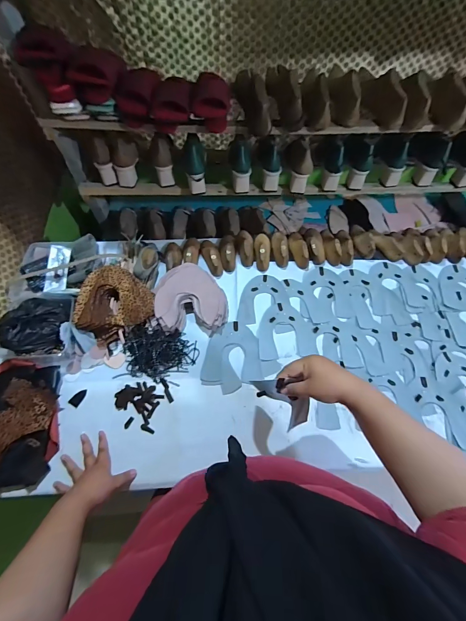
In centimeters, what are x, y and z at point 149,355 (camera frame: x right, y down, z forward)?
(-20.6, 11.1, 72.4)

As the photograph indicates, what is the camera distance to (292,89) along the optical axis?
0.69 meters

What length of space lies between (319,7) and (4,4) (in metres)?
0.77

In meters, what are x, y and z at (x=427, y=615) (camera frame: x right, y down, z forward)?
(0.112, 0.176, 0.162)

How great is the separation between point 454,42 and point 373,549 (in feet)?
4.43

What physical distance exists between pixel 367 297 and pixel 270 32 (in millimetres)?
832

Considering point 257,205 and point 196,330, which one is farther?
point 257,205

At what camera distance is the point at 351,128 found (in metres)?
0.74

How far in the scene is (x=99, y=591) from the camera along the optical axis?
25.2cm

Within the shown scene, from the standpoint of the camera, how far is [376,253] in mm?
917

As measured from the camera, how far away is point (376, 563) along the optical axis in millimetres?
196

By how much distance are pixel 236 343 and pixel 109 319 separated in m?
0.33

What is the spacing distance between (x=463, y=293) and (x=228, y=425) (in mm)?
785

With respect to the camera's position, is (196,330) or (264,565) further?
(196,330)

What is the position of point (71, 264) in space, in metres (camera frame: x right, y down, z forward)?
(-0.460, -0.132, 0.839)

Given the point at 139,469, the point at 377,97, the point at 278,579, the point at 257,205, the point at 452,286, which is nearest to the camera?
the point at 278,579

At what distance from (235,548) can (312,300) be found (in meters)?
0.68

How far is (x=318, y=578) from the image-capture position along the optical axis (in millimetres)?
197

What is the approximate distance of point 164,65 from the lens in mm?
923

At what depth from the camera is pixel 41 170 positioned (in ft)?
3.34

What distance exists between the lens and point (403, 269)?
0.89m

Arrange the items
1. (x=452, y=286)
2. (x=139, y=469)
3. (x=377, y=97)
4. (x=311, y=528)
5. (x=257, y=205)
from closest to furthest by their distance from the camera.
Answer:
(x=311, y=528) < (x=139, y=469) < (x=377, y=97) < (x=452, y=286) < (x=257, y=205)

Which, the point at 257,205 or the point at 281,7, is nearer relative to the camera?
the point at 281,7
